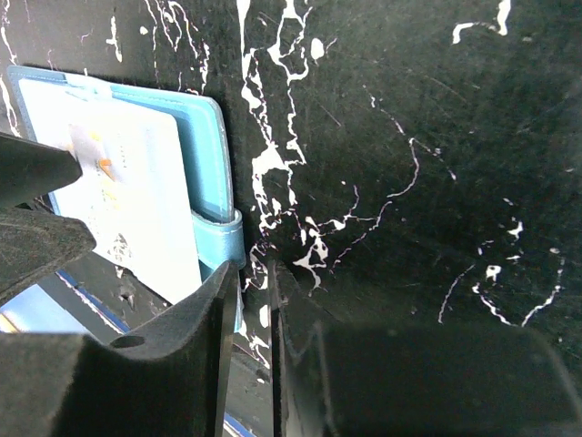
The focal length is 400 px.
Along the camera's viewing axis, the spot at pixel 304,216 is 13 centimetres out.
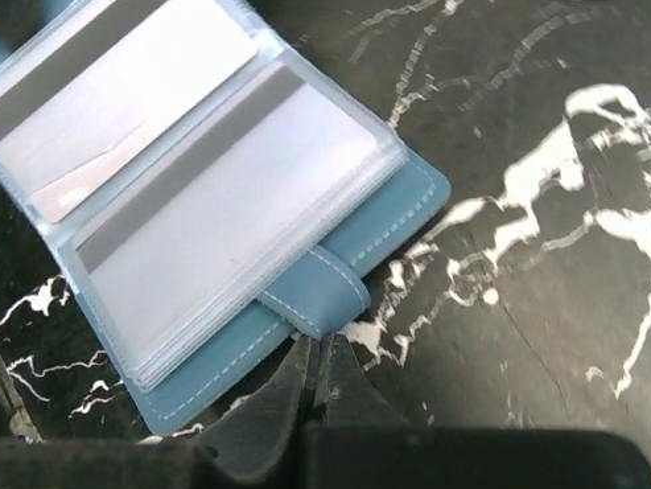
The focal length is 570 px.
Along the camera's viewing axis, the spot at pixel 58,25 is 20 centimetres out.
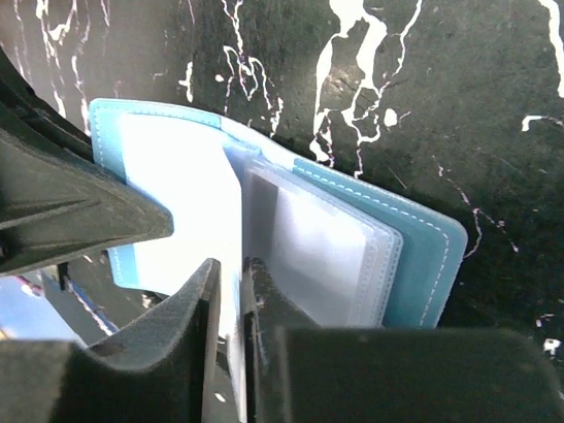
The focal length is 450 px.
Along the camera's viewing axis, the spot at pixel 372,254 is 14 centimetres out.
